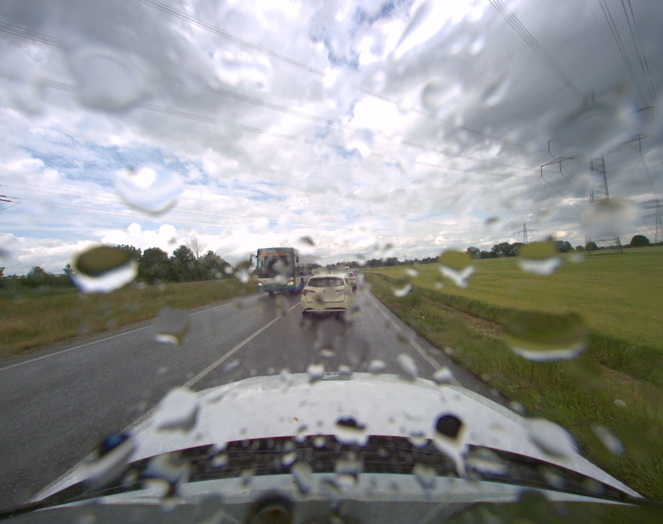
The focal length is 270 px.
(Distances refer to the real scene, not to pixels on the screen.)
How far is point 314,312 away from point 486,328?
19.5 feet

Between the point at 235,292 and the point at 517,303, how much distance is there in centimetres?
2036

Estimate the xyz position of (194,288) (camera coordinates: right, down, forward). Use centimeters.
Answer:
(-1257, 243, 2457)

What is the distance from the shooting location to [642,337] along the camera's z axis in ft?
20.6

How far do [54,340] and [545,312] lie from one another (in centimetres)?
1509

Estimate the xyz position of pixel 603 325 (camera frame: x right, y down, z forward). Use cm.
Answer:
(724, 169, 734)

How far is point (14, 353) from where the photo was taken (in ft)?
17.7

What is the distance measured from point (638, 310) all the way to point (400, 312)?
8436 mm

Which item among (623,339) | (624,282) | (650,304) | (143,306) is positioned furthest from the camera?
(624,282)

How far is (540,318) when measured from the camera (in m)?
8.58

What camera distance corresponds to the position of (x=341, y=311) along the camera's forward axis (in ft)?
28.2

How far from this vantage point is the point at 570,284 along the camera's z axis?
20205 mm

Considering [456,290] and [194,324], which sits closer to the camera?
[194,324]

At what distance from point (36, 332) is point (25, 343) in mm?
2368

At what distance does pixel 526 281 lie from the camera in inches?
947

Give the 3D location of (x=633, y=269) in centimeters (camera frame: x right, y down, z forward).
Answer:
(3407, 88, 3134)

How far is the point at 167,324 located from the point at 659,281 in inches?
1118

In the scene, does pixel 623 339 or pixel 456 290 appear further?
pixel 456 290

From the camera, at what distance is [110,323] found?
8.45 metres

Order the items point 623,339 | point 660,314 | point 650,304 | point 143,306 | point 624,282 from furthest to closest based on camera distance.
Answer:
point 624,282 → point 143,306 → point 650,304 → point 660,314 → point 623,339

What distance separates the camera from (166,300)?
15426mm

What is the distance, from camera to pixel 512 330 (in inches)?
368

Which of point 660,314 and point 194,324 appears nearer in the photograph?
point 194,324
